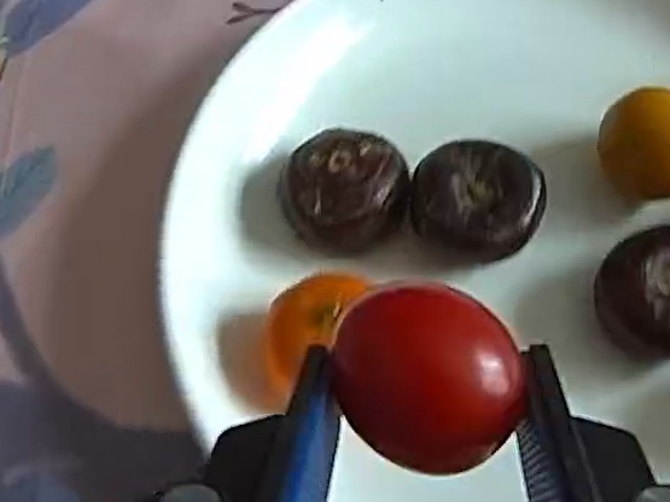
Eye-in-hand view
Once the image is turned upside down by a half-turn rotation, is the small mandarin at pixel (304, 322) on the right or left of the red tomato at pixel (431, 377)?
Right
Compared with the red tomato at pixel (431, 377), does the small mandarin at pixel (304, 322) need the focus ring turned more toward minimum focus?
No
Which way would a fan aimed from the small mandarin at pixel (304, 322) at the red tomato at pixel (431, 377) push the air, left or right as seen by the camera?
Right
